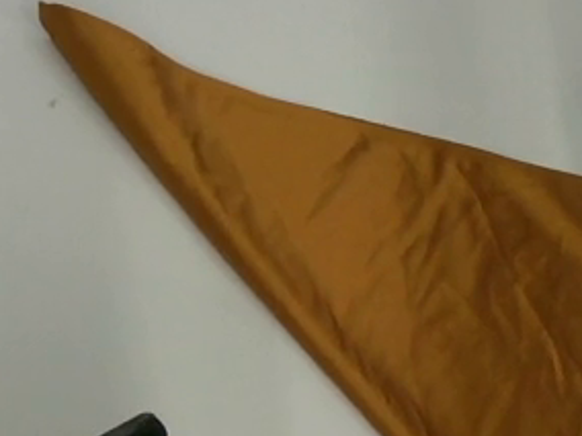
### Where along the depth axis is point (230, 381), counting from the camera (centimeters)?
44.7 centimeters

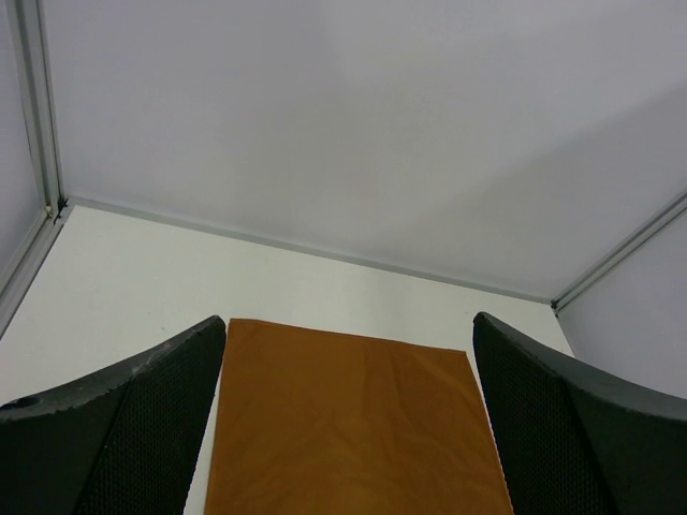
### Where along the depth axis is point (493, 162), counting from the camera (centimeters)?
78.3 centimeters

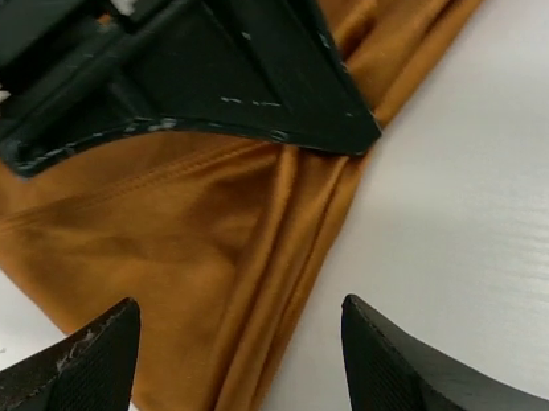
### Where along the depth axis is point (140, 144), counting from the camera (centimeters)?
26.3 centimeters

